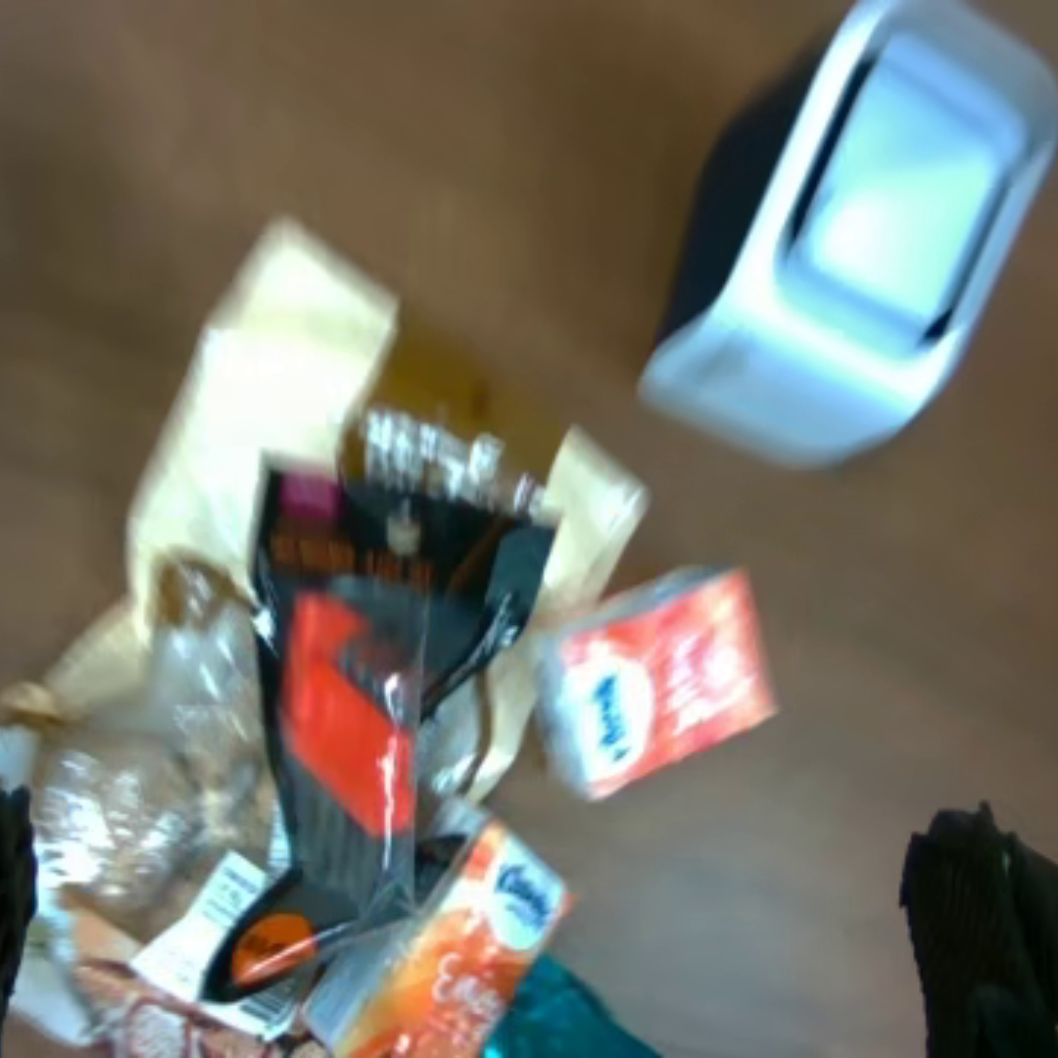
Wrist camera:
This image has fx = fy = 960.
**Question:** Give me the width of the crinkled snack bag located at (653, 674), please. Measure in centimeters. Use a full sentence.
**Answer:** From the image, the width of the crinkled snack bag located at (653, 674) is estimated at 5.5 cm.

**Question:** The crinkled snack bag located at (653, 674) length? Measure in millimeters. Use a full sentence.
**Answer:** The physical length of the crinkled snack bag located at (653, 674) comes to roughly 79 mm.

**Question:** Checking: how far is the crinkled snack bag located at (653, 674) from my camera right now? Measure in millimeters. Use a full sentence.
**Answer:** The crinkled snack bag located at (653, 674) appears at a camera distance of 301 mm.

